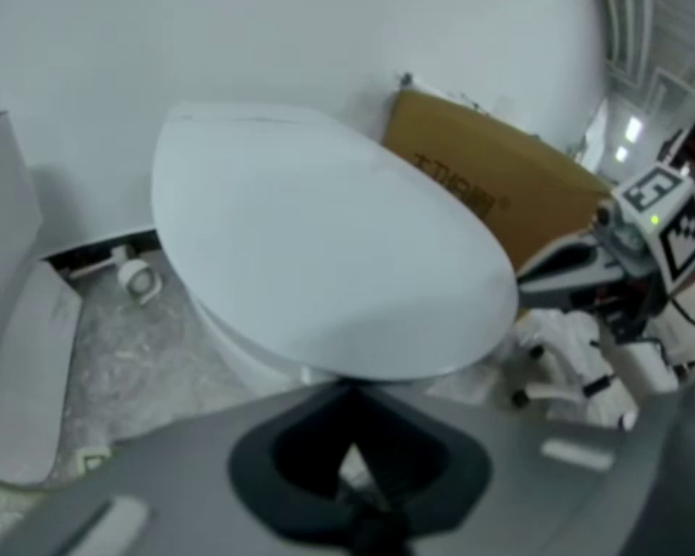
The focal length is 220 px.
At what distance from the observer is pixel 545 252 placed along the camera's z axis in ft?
0.599

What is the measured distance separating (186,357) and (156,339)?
0.116 metres

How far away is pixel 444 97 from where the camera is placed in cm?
65.4

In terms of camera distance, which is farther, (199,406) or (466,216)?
(199,406)

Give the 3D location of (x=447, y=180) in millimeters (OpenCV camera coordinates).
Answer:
(319, -310, 618)

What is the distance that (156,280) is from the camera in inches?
22.19

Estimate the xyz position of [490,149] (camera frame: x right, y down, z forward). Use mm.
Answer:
(392, -354, 475)

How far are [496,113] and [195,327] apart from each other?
1.096 metres

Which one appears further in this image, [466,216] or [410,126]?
[410,126]

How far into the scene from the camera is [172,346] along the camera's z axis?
0.478m

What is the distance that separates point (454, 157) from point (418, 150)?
0.490ft

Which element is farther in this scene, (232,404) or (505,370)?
(505,370)

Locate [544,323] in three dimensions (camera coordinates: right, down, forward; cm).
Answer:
(107.8, 25.3, 93.4)

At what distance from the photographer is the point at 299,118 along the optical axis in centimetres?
40.5

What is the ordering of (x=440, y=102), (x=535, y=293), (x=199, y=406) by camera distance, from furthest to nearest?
(x=440, y=102), (x=199, y=406), (x=535, y=293)

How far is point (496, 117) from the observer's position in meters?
0.488

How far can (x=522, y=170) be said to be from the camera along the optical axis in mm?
424

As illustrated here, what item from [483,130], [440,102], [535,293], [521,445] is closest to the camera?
[521,445]

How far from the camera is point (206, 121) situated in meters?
0.284

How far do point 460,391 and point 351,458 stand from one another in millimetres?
395

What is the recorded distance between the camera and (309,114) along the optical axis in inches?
18.37

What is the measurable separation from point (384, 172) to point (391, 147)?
0.629 metres

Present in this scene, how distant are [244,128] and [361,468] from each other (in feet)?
2.542
